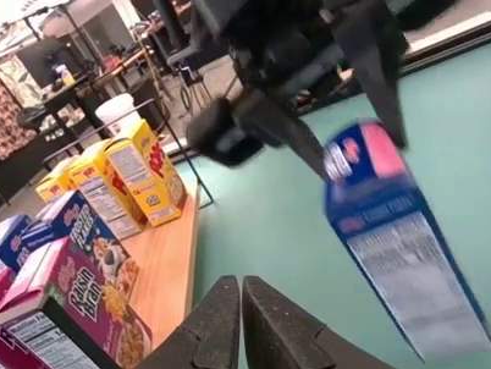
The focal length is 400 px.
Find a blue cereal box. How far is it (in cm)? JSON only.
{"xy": [378, 211], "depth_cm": 17.9}
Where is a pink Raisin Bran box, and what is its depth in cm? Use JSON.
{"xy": [69, 279], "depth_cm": 28.2}
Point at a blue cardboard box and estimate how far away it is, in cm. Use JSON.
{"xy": [69, 219], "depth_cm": 39.1}
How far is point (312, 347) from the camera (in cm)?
6.6
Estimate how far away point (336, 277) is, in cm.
36.3
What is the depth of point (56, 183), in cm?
52.5
